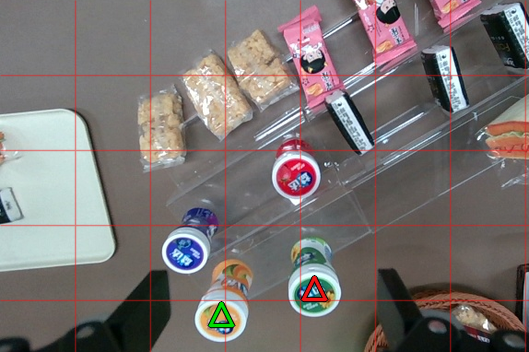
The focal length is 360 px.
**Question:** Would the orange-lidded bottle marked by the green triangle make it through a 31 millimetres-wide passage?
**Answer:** no

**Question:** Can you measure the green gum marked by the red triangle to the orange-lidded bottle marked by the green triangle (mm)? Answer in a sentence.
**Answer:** The segment joining the green gum marked by the red triangle and the orange-lidded bottle marked by the green triangle has a length of 102 millimetres.

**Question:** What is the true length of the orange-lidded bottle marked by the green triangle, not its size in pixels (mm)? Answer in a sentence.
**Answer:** The longest measurement of the orange-lidded bottle marked by the green triangle is around 92 millimetres.

